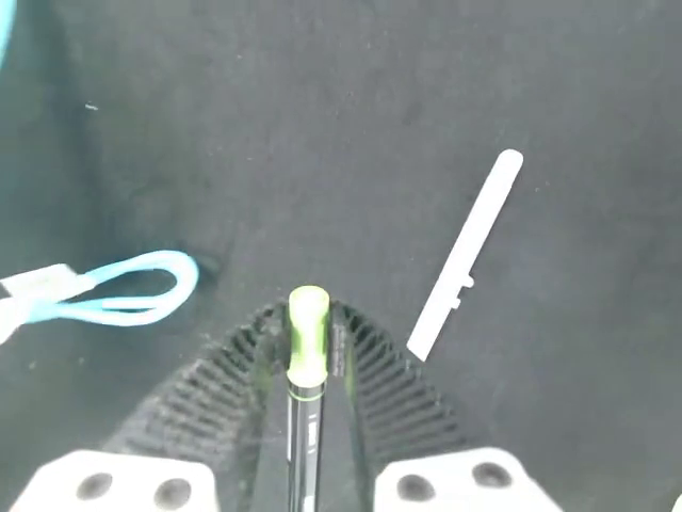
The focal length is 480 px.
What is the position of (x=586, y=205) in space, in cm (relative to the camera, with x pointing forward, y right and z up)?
(24.9, 12.9, 2.3)

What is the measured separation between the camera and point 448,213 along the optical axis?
0.250m

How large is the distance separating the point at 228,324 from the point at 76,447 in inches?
4.53

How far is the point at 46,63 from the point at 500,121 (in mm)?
224

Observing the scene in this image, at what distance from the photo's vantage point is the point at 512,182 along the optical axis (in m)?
0.247

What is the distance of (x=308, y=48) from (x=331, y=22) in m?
0.016

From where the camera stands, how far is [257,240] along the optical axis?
0.829ft

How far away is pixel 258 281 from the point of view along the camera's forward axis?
25.7cm

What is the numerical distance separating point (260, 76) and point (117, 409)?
0.196 meters

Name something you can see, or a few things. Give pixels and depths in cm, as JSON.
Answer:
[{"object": "white pen", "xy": [467, 253], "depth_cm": 25.3}, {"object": "black pen", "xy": [308, 358], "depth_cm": 14.4}]

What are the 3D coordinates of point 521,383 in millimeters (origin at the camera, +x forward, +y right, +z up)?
(267, 102, -73)

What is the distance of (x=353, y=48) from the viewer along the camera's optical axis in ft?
0.771

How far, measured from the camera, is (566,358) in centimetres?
26.5

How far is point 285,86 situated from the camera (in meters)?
0.238

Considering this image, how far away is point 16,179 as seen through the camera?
0.246 meters
